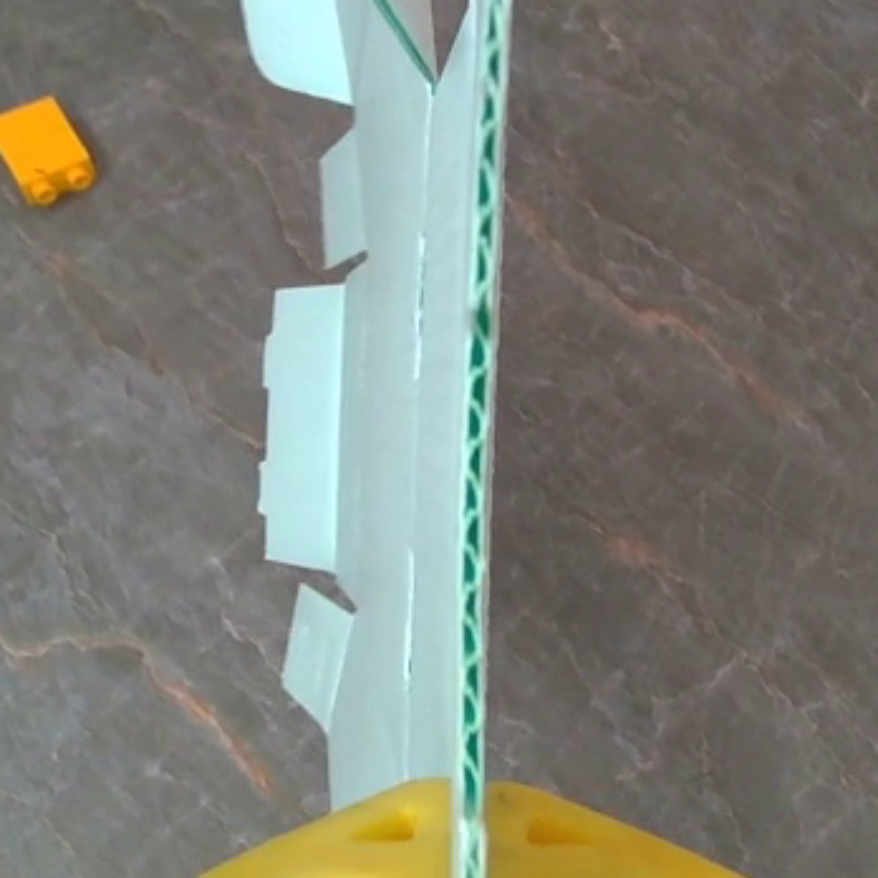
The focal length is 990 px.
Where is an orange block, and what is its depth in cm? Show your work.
Position in the image: (41, 150)
Edges: (18, 106), (69, 196)
Apparent span = sqrt((69 - 18)^2 + (196 - 106)^2) = 103 px
Actual span ≈ 4.5 cm
Distance = focal length * actual span / apparent span = 990 * 4.5 / 103 = 43.3 cm
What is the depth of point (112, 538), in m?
0.381
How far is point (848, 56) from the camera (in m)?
0.535
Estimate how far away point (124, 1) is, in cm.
48.1
